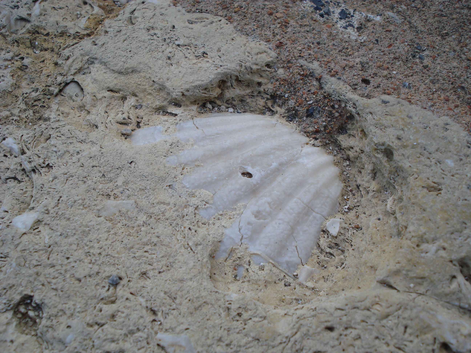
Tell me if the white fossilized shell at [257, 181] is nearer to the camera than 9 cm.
No.

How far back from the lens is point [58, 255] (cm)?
13.2 cm.

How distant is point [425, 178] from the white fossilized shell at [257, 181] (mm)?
65 mm.

